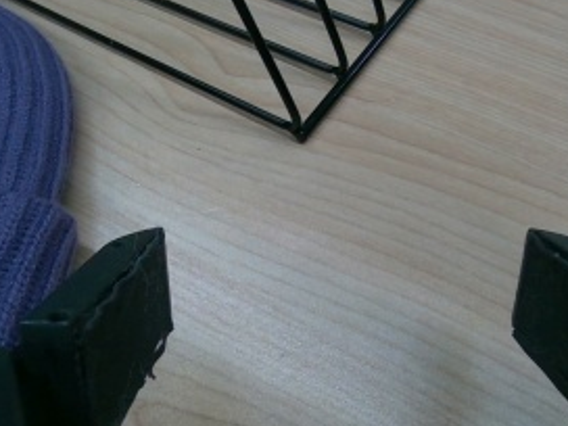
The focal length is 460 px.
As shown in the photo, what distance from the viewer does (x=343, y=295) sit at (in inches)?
5.32

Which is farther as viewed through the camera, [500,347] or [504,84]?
[504,84]

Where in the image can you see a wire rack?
[278,36]

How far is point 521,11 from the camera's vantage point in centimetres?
19.6

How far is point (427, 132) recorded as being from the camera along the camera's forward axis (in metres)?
0.164

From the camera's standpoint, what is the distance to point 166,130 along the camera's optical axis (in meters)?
0.172

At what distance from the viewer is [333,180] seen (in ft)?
0.513

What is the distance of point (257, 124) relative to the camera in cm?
17.1

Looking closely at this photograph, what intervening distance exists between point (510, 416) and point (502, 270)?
0.042m

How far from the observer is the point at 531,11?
19.6 centimetres

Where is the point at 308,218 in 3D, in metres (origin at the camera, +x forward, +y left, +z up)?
(0.149, -0.008, -0.002)

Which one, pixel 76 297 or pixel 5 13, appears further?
pixel 5 13

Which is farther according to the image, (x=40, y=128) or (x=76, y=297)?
(x=40, y=128)

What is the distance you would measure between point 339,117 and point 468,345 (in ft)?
0.301

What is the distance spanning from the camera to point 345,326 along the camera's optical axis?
0.427 feet

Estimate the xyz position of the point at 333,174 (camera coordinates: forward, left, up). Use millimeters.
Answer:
(158, -17, 13)

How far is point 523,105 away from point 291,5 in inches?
4.24

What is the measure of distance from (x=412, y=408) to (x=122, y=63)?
0.170m
